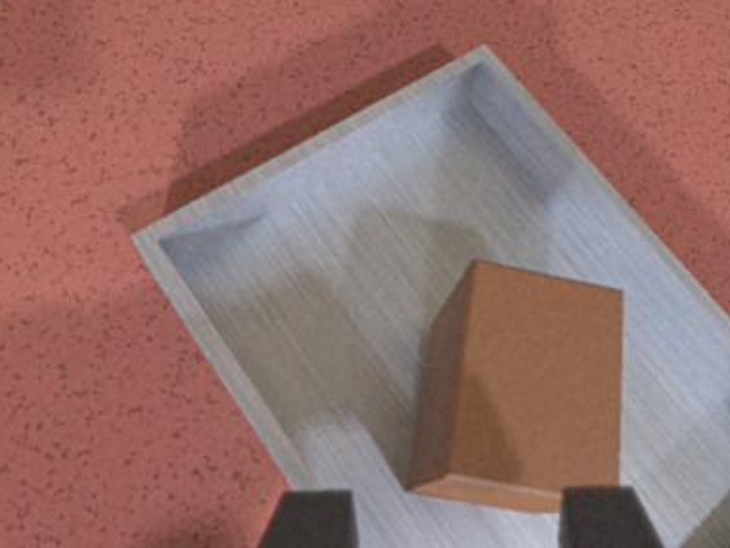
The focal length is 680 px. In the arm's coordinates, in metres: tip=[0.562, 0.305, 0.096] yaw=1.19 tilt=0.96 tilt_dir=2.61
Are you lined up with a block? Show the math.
Block: pixel (520, 391)
Going straight down, the gripper lands at: (386, 522)
Offset right in the picture: about 0.019 m
Offset up in the picture: about 0.022 m
Picture right, in the arm's axes = (cos(yaw), sin(yaw)) = (cos(1.19), sin(1.19)) = (0.372, 0.928)
Picture up, in the arm's axes = (-sin(yaw), cos(yaw)) = (-0.928, 0.372)
Move = offset right * picture right + offset up * picture up = 0.019 * (0.372, 0.928) + 0.022 * (-0.928, 0.372) = (-0.013, 0.026) m
New position = tip + move = (0.562, 0.305) + (-0.013, 0.026) = (0.549, 0.331) m
Length of the move = sqrt((-0.013)^2 + 0.026^2) = 0.029 m
Lined up (within 0.02 m)? 0.029 >= 0.02, so no
